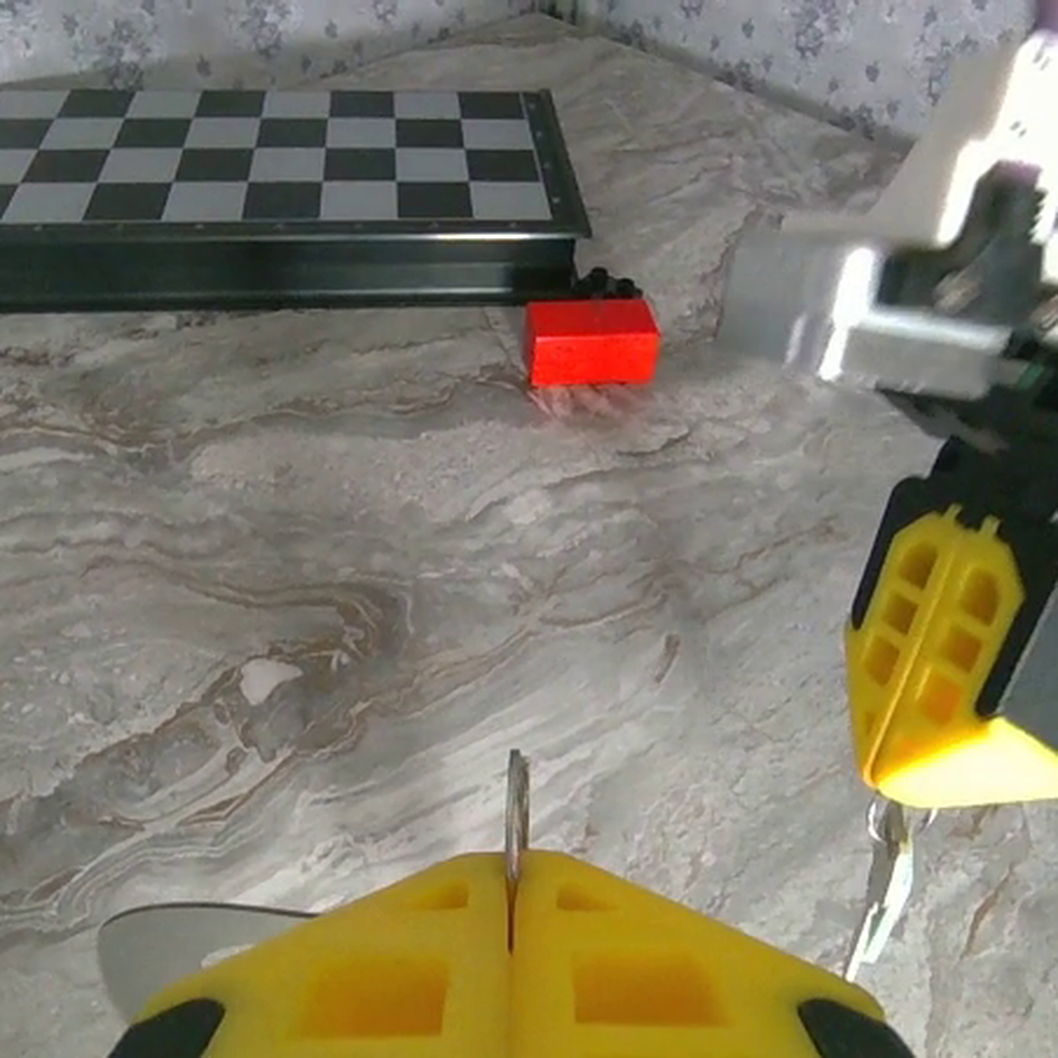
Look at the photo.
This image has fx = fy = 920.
Question: To slide the marble toward the centre of the photo, which side of it should I push, right or left?
Options: left | right
Answer: left

Question: Is the marble neither right of the centre nor in the exact middle of the photo?
Options: no | yes
Answer: yes

Question: Is pulling the small red block at (579, 340) to the right in the photo a way to move it away from the key at (895, 848)?
Options: yes | no
Answer: no

Question: Suppose a robot labels objects in order along a horizontal pass, and the key at (895, 848) gets an earlier label than the small red block at (579, 340). Did it start at the left or right?
Options: left | right
Answer: right

Question: Printing this photo line by line beginning at the top, would the key at (895, 848) start printing later than the marble?
Options: yes | no
Answer: yes

Question: Would the lens need a shorter focus distance for the key at (895, 848) than for the marble?
Options: no | yes
Answer: yes

